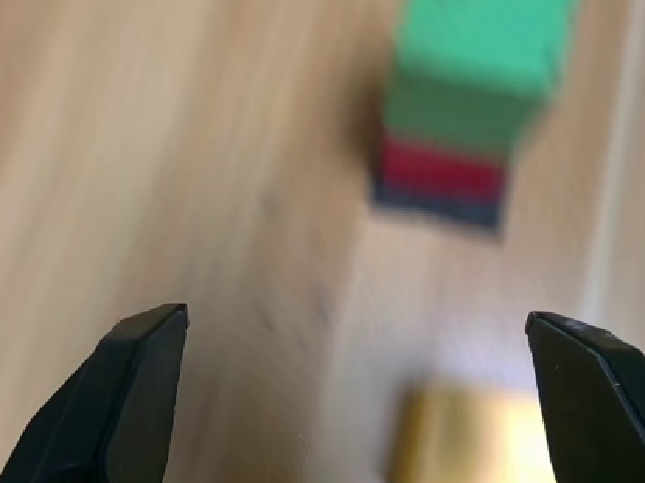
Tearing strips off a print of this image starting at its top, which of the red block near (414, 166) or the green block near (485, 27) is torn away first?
the green block
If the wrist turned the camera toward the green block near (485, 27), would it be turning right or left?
right
